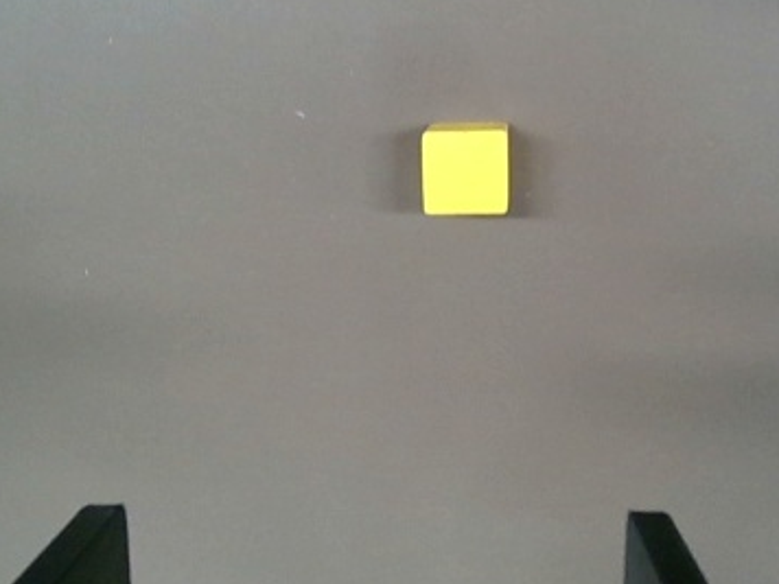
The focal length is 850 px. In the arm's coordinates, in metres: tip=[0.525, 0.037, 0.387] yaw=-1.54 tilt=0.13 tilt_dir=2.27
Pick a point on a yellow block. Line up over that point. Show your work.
Yellow block: pixel (464, 167)
Where the gripper would land: (474, 213)
Gap right in the image ≈ -0.005 m
Gap up in the image ≈ 0.027 m
Image right, in the arm's axes = (cos(yaw), sin(yaw)) = (cos(-1.54), sin(-1.54)) = (0.031, -1.000)
Image up, in the arm's axes = (-sin(yaw), cos(yaw)) = (1.000, 0.031)
Move = gap right · image right + gap up · image up = -0.005 · (0.031, -1.000) + 0.027 · (1.000, 0.031) = (0.027, 0.006) m
New position = tip + move = (0.525, 0.037) + (0.027, 0.006) = (0.552, 0.043) m
Distance to move = √(0.027² + 0.006²) = 0.028 m
Lined up already (within 0.02 m)? 0.028 ≥ 0.02, so no
